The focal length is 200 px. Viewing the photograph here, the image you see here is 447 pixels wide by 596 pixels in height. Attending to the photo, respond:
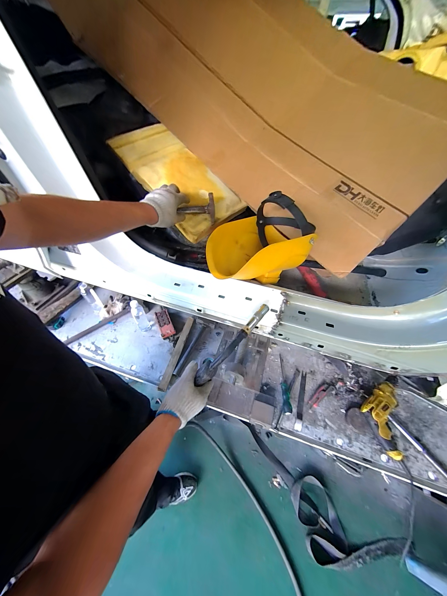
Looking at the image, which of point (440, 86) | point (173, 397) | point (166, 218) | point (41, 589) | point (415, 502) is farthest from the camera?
point (415, 502)

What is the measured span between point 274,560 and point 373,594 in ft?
1.235

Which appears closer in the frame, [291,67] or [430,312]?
[430,312]

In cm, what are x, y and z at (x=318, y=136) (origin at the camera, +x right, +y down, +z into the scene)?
(51.9, -88.3, 109.7)

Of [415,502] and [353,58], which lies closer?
[353,58]

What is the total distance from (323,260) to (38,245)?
738 millimetres

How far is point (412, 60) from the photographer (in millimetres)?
773

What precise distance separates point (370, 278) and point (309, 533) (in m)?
1.179

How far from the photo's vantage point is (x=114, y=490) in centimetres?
31.3

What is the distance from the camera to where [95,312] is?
1112 millimetres

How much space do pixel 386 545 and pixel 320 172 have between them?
1.622 m

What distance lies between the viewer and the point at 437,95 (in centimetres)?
72.1

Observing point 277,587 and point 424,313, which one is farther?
point 277,587

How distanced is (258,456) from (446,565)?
839mm

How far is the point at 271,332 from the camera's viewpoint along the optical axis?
1.955ft

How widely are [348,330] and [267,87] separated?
1.335 m

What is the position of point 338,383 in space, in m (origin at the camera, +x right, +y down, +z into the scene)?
(0.500, 0.371, 0.872)

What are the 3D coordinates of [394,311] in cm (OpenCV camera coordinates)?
(40.6, 3.2, 47.6)

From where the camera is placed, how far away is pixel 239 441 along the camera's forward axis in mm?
1155

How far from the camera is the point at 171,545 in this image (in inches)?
35.37

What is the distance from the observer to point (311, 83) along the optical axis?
895 mm

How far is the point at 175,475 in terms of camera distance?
3.372 ft

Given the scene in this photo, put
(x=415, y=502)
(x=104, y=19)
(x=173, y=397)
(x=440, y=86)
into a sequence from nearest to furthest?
(x=173, y=397)
(x=440, y=86)
(x=104, y=19)
(x=415, y=502)
